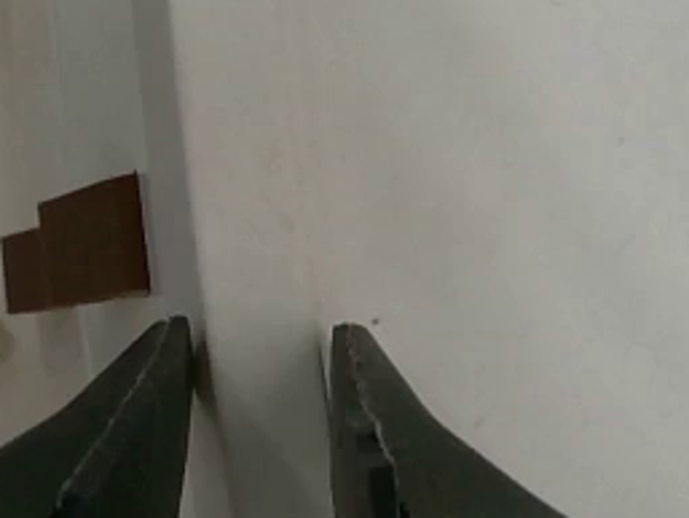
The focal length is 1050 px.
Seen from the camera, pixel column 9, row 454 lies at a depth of 4 in.
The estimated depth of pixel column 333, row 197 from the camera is 6 in.
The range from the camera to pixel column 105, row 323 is 8 in.
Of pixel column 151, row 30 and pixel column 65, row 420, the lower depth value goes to pixel column 65, row 420.
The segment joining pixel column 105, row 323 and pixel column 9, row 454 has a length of 4 in.
